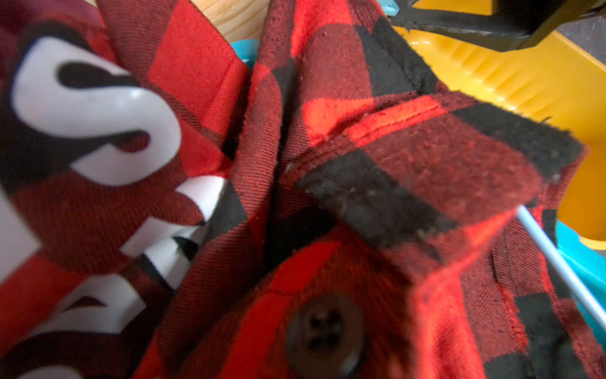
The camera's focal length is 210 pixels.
1. Say which is more distant from the camera: the spot at (541, 19) or the spot at (343, 12).
The spot at (541, 19), it's more distant.
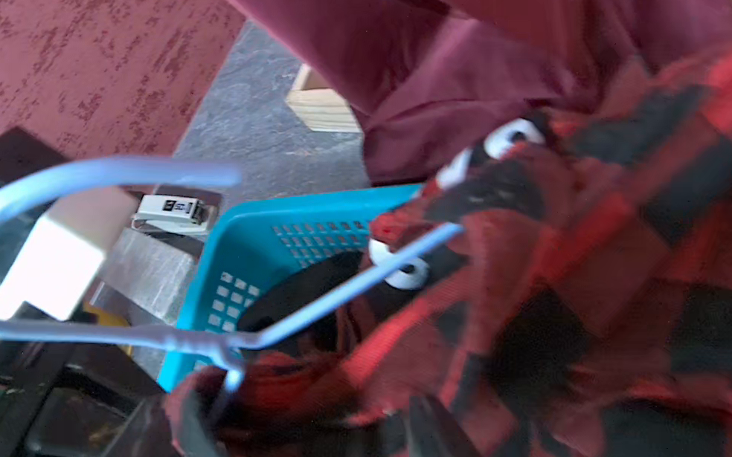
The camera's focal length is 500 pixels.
2. Say which is more distant from the camera: the spot at (180, 36) or the spot at (608, 255).
The spot at (180, 36), it's more distant.
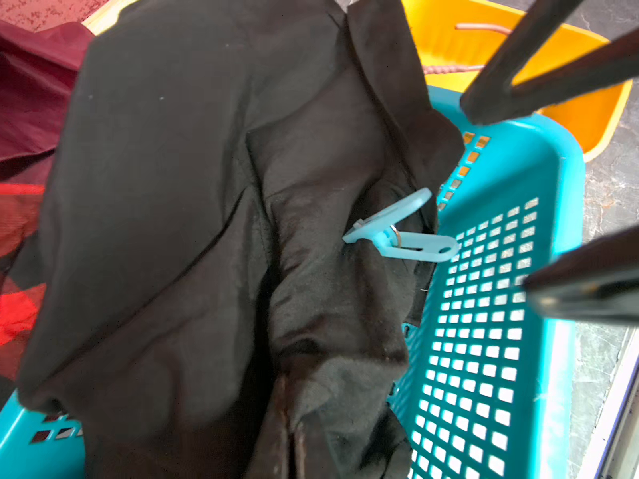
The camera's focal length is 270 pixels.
3. Say which is more distant from the camera: the spot at (54, 285) or the spot at (149, 152).
The spot at (149, 152), it's more distant.
